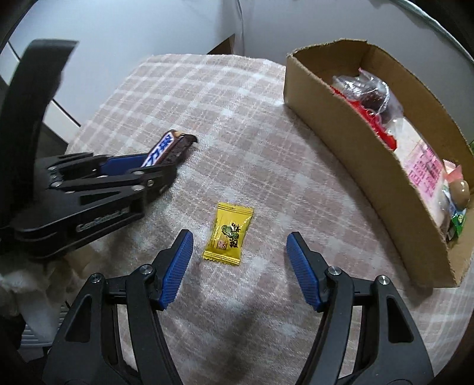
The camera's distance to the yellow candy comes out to 0.14 m.
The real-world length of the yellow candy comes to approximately 0.05 m.
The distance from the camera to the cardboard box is 0.13 m.
